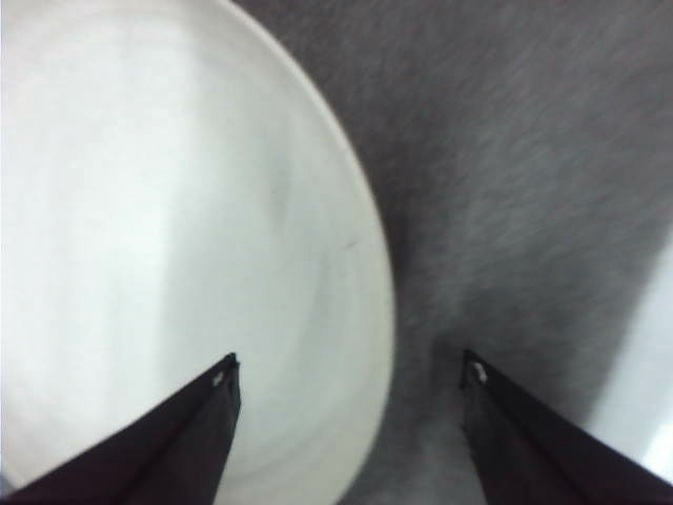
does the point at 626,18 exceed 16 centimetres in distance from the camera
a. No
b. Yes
a. No

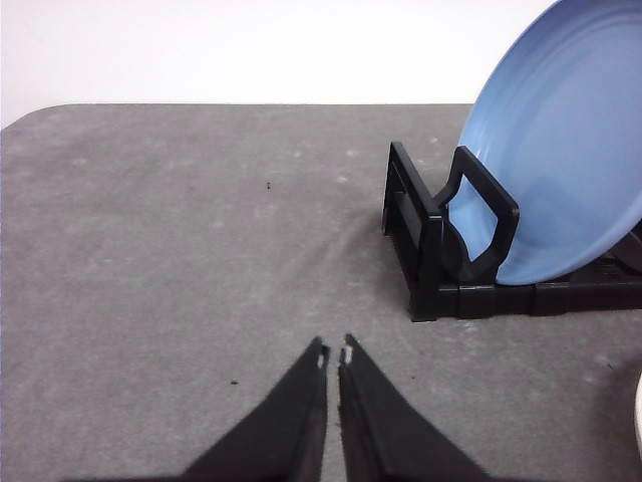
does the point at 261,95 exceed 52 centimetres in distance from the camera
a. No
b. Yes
b. Yes

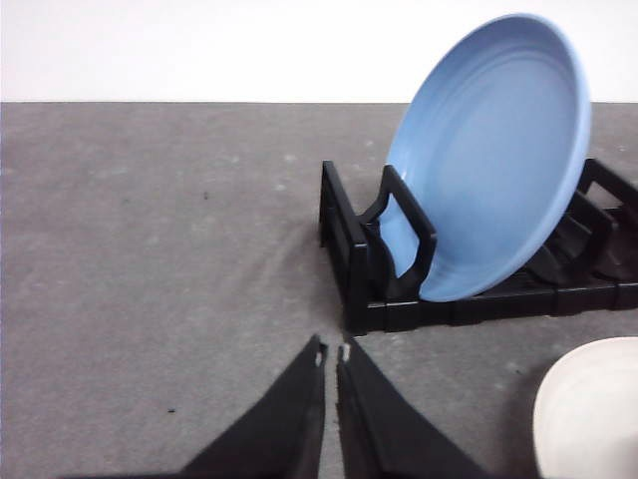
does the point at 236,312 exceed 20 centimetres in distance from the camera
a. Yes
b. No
a. Yes

